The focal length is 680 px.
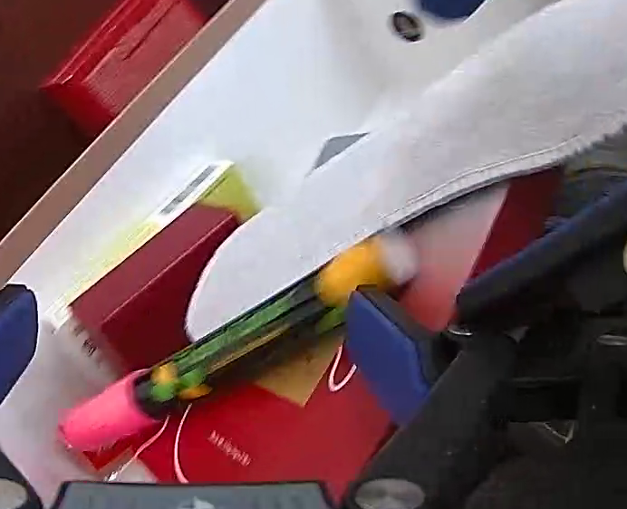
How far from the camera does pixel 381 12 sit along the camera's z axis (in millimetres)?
337

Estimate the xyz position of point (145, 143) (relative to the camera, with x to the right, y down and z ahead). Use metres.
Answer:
(-0.075, -0.049, 0.302)

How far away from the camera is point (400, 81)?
0.370 metres

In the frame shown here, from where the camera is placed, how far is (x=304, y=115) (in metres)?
0.358

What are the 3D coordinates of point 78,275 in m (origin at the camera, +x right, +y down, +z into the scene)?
(-0.099, 0.010, 0.285)

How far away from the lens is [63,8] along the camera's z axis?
14.38 inches

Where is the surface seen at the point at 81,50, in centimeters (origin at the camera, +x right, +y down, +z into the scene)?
(-12.8, -11.3, 36.1)

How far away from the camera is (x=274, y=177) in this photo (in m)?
0.354

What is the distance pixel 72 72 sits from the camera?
0.351 metres

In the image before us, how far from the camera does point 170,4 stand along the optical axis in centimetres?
38.4

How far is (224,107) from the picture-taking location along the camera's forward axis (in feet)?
1.064

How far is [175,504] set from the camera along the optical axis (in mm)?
63

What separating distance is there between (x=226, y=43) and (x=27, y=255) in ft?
0.449
